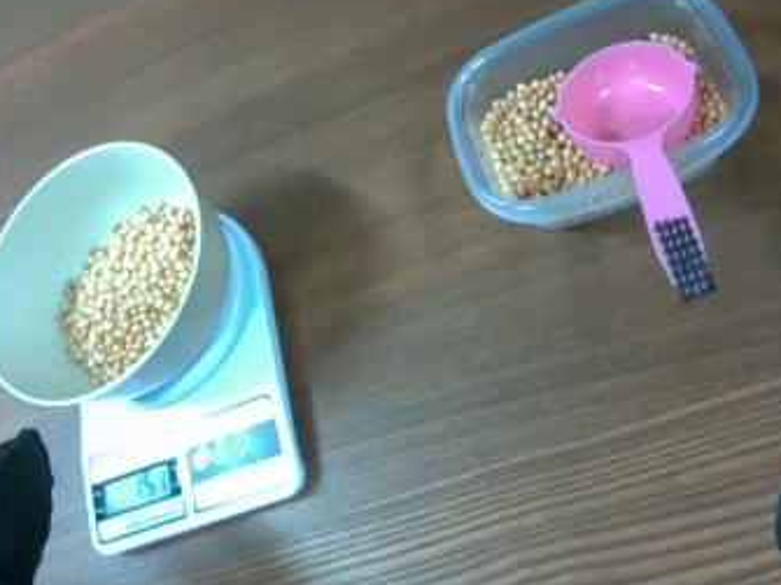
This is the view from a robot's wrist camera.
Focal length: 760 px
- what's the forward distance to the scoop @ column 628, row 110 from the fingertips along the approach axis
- 32.9 centimetres
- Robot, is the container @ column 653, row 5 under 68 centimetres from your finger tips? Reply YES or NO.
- YES
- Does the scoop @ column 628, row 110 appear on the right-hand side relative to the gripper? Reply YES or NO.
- YES
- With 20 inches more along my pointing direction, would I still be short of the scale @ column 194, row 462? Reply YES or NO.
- NO
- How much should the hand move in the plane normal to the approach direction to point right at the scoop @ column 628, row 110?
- right 11.4 centimetres, down 5.5 centimetres
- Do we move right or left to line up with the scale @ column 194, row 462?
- left
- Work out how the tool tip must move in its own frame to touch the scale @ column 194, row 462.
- left 14.2 centimetres, down 27.4 centimetres, forward 29.1 centimetres
